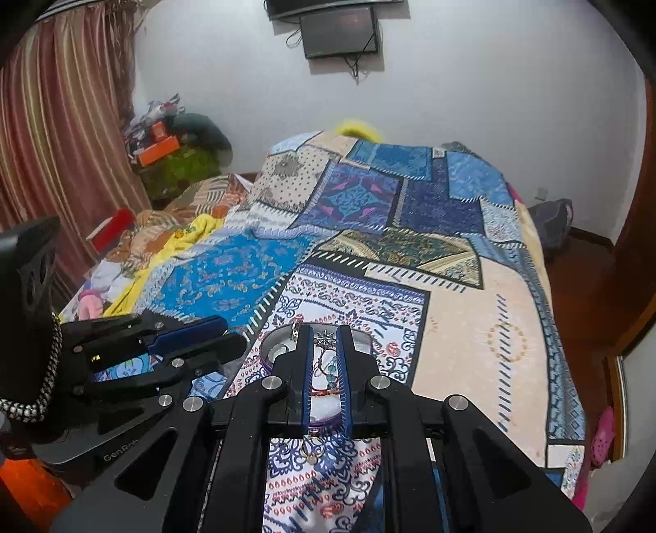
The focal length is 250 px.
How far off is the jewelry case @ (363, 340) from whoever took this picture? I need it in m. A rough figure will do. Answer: roughly 0.22 m
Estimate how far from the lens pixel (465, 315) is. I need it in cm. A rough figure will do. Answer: roughly 26 cm
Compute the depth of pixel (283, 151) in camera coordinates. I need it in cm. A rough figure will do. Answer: roughly 69 cm
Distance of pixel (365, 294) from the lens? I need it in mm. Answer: roughly 301 mm
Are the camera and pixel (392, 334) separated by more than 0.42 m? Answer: no
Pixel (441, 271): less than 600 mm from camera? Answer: yes
